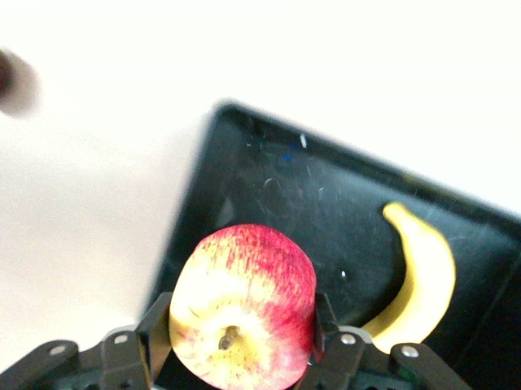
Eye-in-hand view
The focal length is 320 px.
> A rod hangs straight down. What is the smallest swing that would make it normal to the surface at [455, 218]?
2 degrees
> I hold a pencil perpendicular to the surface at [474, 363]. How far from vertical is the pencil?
75 degrees
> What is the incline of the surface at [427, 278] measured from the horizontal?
26 degrees
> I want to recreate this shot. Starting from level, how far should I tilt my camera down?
79 degrees
